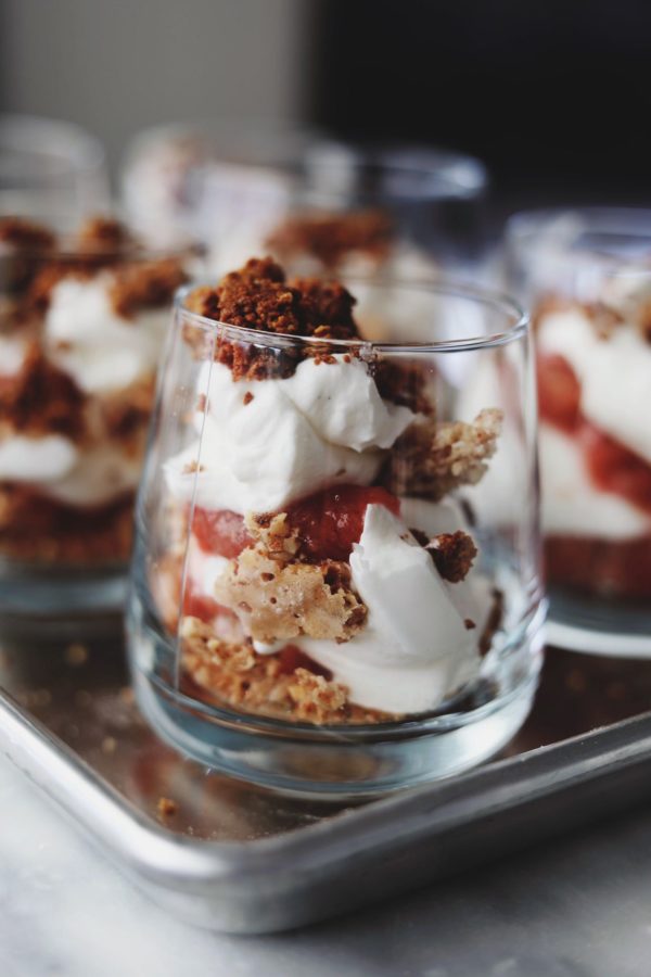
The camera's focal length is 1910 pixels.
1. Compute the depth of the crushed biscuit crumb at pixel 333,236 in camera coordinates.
56.8 cm
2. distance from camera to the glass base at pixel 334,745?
38.4 cm
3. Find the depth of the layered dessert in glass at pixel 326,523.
36.9 cm
